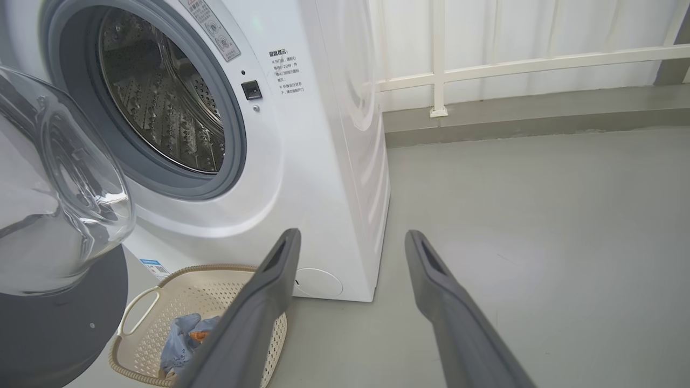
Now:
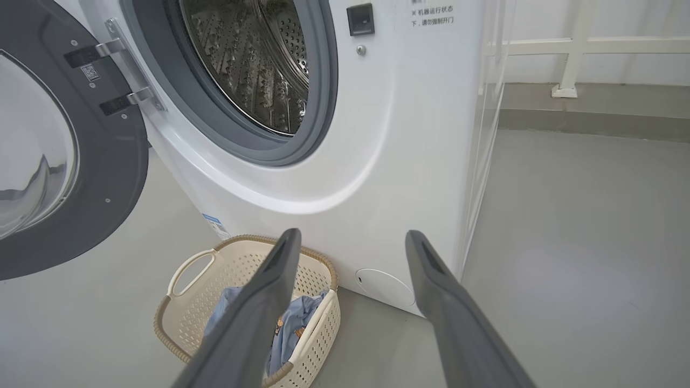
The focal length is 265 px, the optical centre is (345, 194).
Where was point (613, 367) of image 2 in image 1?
[487, 303]
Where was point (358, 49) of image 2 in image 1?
[254, 108]
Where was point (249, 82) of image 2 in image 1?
[172, 134]
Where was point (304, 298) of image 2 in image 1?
hidden
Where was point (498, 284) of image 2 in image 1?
[405, 264]
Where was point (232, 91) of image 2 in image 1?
[157, 143]
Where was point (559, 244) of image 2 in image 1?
[445, 225]
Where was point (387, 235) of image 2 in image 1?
[304, 236]
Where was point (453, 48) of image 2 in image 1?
[307, 105]
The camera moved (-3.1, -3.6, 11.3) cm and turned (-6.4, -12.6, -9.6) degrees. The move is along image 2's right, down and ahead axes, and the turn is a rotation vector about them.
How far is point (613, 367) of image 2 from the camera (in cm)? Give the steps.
Match in image 1: (487, 303)
Lens distortion: too large to triangulate
Depth by eye ≈ 35.0 cm
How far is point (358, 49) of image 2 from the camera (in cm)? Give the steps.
Match in image 1: (254, 108)
Lens distortion: small
With the camera's turn undone = (254, 108) rotated by (6.4, 12.6, 9.6) degrees = (330, 69)
Disparity in x = 330 - 358 = -28 px
Pixels from centre = 330 - 345 = -15 px
Depth = (focal length * move right - pixels from centre * move ahead) / disparity = (265 * (-3.1) - (-15) * 11.3) / (-28) = (-821.5 - (-169.5)) / (-28) = -652 / (-28) = 23.3 cm
